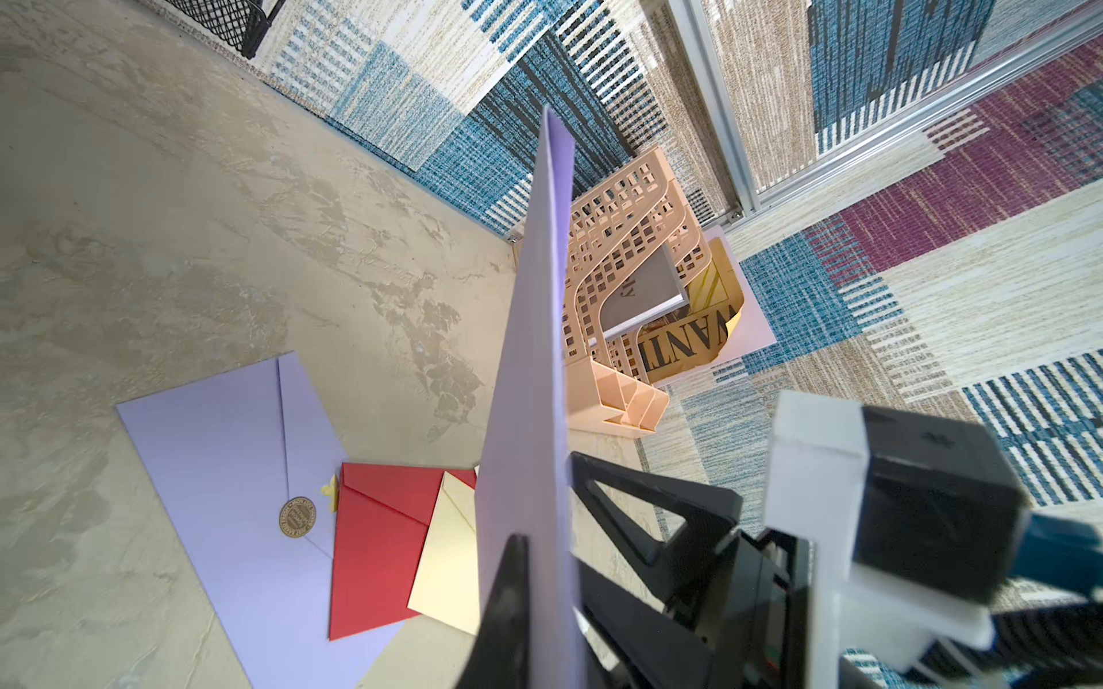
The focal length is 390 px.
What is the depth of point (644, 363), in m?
0.761
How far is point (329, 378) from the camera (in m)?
0.327
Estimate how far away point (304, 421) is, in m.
0.298
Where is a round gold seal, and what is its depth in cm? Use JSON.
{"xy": [296, 515], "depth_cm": 27.0}
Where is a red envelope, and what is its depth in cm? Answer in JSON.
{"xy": [388, 496], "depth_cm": 32.5}
